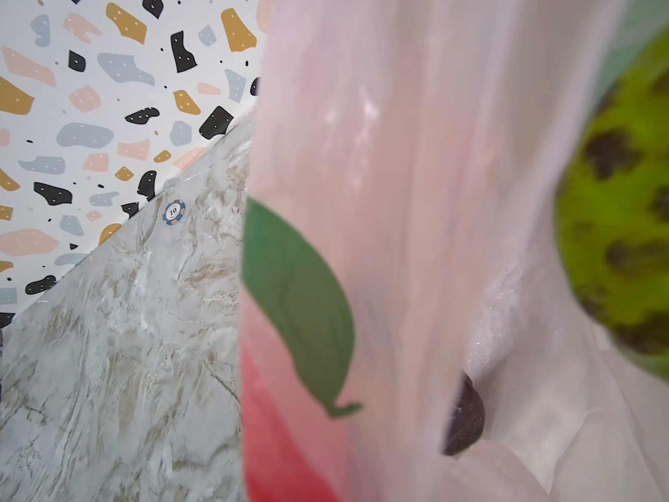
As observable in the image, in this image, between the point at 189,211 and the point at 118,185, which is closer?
the point at 189,211

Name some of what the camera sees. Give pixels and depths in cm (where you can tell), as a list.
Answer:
- poker chip [174,211]: 43.9 cm
- bumpy light green fruit [664,218]

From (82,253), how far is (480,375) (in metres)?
0.629

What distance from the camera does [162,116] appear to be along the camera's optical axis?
1.449 feet

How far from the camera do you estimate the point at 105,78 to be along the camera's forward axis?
1.256 feet

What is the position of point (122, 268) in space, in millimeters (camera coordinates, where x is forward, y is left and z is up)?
(435, 319, -26)

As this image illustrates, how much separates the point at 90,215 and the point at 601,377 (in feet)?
2.192

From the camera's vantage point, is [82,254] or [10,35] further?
[82,254]

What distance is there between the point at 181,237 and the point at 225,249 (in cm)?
9.0

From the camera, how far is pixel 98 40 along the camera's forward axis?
1.179 feet

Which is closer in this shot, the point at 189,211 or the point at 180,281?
the point at 180,281

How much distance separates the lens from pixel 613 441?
180 millimetres

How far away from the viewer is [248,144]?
0.439 metres

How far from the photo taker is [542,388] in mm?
205

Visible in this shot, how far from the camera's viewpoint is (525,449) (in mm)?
195

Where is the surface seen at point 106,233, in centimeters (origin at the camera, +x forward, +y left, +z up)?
(50.3, 39.4, 2.8)

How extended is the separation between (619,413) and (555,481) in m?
0.064

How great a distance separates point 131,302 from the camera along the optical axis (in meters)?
0.402
